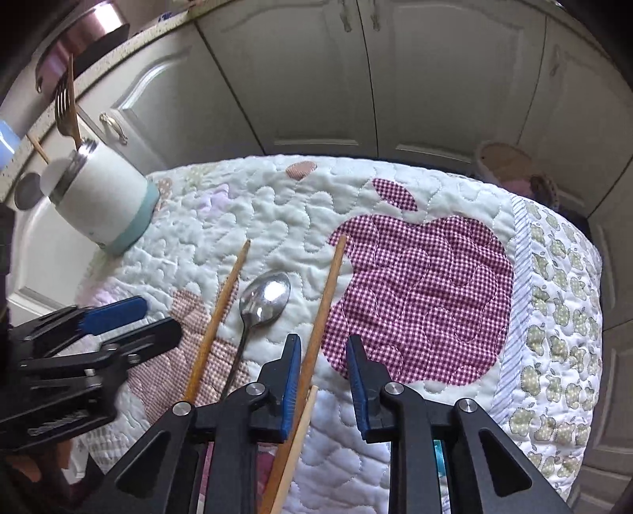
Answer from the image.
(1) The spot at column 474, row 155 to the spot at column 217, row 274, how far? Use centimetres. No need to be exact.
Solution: roughly 65 cm
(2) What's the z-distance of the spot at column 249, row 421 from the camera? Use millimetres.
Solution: roughly 66 mm
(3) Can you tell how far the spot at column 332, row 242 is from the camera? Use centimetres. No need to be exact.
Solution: roughly 16 cm
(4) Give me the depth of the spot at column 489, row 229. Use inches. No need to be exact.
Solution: roughly 5 in
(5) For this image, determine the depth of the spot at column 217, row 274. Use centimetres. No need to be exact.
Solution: roughly 17 cm
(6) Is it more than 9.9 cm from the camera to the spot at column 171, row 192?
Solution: yes
